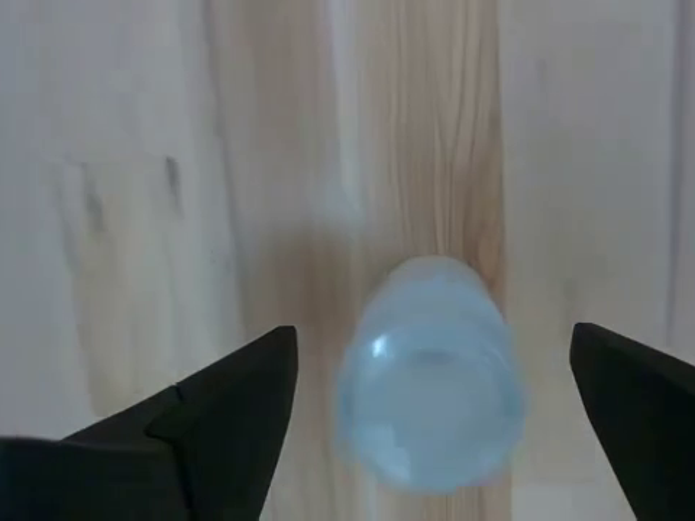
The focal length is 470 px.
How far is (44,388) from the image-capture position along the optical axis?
161 mm

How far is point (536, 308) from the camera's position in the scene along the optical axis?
126mm

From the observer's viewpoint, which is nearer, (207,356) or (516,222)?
(516,222)

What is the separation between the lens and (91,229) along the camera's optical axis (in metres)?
0.149

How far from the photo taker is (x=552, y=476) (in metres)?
0.132

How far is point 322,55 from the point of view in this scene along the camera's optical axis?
128 mm

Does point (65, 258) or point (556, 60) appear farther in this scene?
point (65, 258)

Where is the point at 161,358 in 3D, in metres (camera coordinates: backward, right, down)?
(-0.151, -0.057, 0.030)

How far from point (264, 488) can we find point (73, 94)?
4.87 inches

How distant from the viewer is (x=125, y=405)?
156mm

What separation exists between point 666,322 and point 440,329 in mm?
86

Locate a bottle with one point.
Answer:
(429, 378)

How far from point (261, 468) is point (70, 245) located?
0.339ft

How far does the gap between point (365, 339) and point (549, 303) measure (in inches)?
2.83

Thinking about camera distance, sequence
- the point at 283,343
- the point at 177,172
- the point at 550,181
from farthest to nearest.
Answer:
the point at 177,172, the point at 550,181, the point at 283,343

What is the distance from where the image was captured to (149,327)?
0.492 ft

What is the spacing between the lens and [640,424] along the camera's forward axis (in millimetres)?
76

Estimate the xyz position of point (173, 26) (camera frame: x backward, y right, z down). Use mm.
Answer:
(-135, -48, -65)
